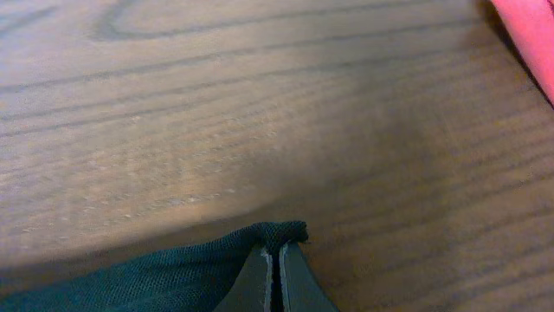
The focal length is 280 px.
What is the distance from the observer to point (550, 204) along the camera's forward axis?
0.098 metres

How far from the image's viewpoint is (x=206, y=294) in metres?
0.106

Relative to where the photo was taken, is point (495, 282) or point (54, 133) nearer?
point (495, 282)

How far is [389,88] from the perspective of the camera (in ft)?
0.405

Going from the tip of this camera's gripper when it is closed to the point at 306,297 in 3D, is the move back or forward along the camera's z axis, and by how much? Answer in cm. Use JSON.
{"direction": "back", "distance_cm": 3.7}

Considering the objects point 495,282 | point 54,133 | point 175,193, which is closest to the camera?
point 495,282

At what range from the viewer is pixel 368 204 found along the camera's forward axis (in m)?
0.108

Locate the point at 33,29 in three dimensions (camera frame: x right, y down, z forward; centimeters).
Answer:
(-15.3, -7.9, 17.7)

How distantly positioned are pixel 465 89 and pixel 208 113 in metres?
0.114

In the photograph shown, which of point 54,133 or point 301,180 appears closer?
point 301,180

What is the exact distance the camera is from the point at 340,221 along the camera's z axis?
10.8 centimetres

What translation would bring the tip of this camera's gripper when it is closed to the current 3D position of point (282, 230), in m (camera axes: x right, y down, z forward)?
(0.003, -0.008, 0.006)

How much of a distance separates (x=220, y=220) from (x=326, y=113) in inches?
2.54

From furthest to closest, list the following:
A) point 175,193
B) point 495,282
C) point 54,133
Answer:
point 54,133
point 175,193
point 495,282

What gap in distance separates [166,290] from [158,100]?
0.289ft

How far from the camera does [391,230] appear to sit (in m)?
0.104

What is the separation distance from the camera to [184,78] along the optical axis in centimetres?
14.4

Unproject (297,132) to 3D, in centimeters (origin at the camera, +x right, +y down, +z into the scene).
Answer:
(1.0, -1.0, 12.4)

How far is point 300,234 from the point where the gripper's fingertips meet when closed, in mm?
15

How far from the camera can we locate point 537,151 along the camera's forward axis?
10.5cm

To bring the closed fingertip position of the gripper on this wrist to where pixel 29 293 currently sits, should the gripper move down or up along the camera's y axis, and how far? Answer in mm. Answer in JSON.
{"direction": "down", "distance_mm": 23}

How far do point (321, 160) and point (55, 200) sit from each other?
0.411ft

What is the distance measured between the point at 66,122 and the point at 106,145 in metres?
0.031

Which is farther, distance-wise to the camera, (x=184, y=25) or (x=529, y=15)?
(x=184, y=25)

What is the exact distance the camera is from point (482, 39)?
12.4cm

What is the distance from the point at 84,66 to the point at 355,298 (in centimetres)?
18.0

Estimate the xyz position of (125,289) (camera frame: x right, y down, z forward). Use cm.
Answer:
(-5.8, 5.2, 10.8)
